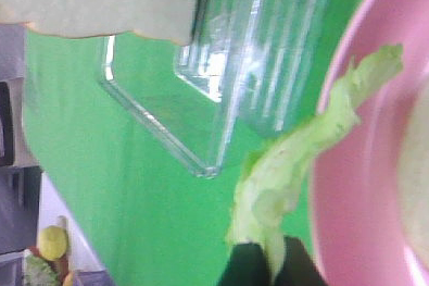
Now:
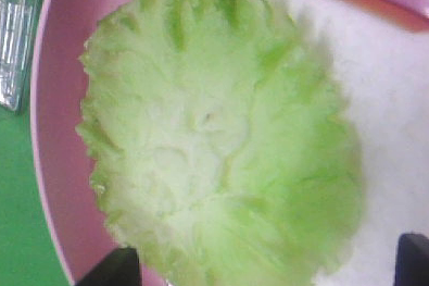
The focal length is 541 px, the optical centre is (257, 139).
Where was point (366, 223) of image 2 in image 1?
out of view
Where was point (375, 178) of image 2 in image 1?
out of view
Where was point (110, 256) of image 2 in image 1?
on the gripper
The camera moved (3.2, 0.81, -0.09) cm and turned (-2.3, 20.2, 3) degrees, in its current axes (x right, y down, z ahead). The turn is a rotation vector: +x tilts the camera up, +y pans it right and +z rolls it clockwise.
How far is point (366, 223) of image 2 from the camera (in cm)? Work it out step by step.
Match in image 1: out of view, so can't triangulate
Estimated depth ≈ 14.9 cm
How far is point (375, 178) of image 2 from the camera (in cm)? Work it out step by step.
Match in image 1: out of view, so can't triangulate
Estimated depth ≈ 14.4 cm
